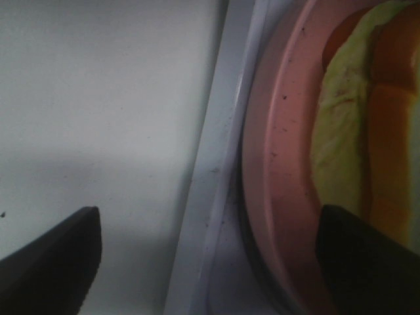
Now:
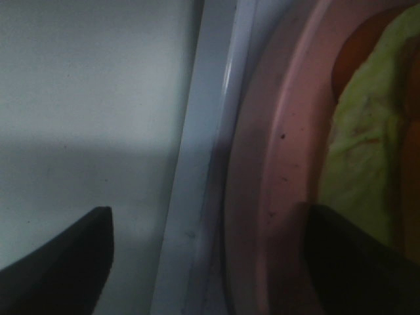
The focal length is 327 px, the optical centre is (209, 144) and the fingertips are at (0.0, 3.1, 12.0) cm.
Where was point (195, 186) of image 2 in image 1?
[219, 134]
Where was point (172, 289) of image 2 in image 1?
[199, 212]
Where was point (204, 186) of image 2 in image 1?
[226, 134]
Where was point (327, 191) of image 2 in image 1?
[317, 139]
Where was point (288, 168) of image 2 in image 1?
[288, 122]
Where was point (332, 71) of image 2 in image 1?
[323, 52]
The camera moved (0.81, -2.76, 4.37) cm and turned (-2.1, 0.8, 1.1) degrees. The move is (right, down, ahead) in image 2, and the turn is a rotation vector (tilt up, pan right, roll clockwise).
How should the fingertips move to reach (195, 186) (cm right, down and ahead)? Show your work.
Match in image 1: (219, 134)
Lens distortion: small
Without the rotation = (219, 134) rotated by (2.1, -0.8, -1.1) degrees = (214, 122)
Disparity in y = 122 − 186 = -64 px
Pixels from centre = 122 − 144 = -22 px
Depth = (focal length × move down − pixels from centre × move ahead) / disparity = (327 × (-2.76) − (-22) × 4.37) / (-64) = (-902.52 − (-96.14)) / (-64) = -806.38 / (-64) = 12.6 cm
Right of the camera = (x − centre x) × depth / focal length = (195 − 209) × 12.6 / 327 = -0.5 cm
Down from the camera = (y − centre y) × depth / focal length = (186 − 144) × 12.6 / 327 = 1.6 cm
From the fingertips = (right, down, depth) − fingertips = (-0.5, 1.6, 12.6) − (0.0, 3.1, 12.0) = (-0.5, -1.5, 0.6) cm
Between the fingers? maybe
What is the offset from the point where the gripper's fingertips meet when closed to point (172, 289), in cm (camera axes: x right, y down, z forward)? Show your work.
Match in image 1: (199, 212)
Lens distortion: small
Without the rotation = (199, 212) rotated by (2.1, -0.8, -1.1) degrees = (196, 200)
Disparity in y = 200 − 289 = -89 px
Pixels from centre = 200 − 144 = 56 px
Depth = (focal length × move down − pixels from centre × move ahead) / disparity = (327 × (-2.76) − 56 × 4.37) / (-89) = (-902.52 − 244.72) / (-89) = -1147.24 / (-89) = 12.9 cm
Right of the camera = (x − centre x) × depth / focal length = (172 − 209) × 12.9 / 327 = -1.5 cm
Down from the camera = (y − centre y) × depth / focal length = (289 − 144) × 12.9 / 327 = 5.7 cm
From the fingertips = (right, down, depth) − fingertips = (-1.5, 5.7, 12.9) − (0.0, 3.1, 12.0) = (-1.5, 2.6, 0.9) cm
Between the fingers? no
